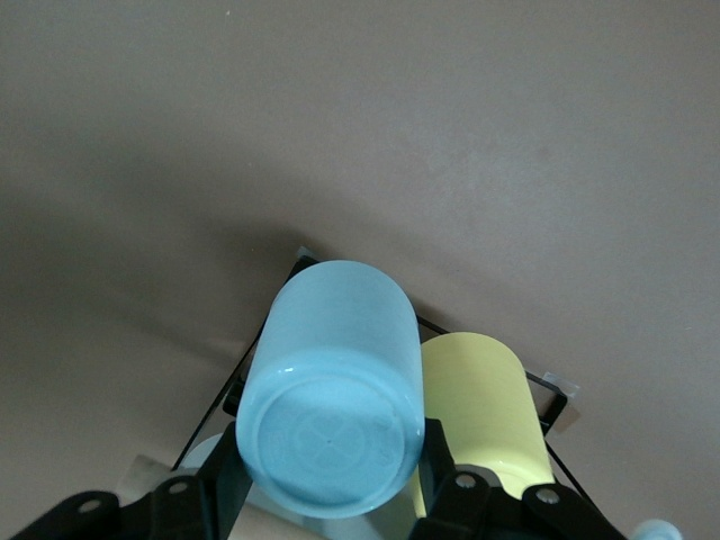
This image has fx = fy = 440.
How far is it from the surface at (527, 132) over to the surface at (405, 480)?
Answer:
24.9 centimeters.
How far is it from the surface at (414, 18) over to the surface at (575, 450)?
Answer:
34.6 centimeters.
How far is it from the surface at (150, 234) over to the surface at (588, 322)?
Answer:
32.8 centimeters.
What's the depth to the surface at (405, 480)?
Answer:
13.8 centimeters.
